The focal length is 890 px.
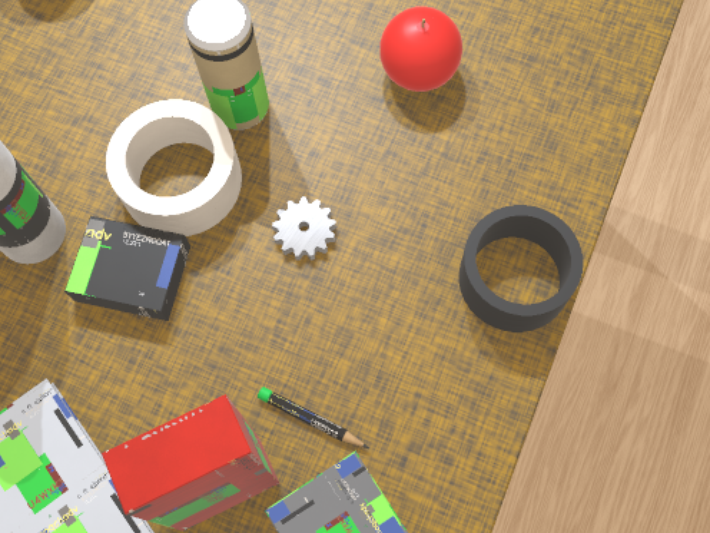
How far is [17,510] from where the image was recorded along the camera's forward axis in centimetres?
68.3

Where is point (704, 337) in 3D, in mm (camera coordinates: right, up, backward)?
(649, -132, -1649)

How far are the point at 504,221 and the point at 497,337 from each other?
97mm

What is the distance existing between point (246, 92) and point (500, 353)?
30.6 cm

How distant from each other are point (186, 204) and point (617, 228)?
1.186m

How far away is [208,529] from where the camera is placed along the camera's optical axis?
27.23 inches

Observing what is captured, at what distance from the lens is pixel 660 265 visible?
5.574 feet

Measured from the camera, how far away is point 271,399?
28.19 inches

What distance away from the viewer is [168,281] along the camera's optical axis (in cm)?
73.3

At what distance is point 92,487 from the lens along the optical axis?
0.688 meters

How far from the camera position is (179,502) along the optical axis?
575mm

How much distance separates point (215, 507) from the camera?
66.3 centimetres

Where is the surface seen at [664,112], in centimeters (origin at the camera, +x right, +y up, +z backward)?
(62.8, 31.2, -181.1)

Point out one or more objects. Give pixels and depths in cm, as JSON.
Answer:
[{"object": "box", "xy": [128, 268], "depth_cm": 73.8}, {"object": "can", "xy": [228, 59], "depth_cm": 70.2}]

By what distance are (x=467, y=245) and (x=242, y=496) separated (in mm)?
265
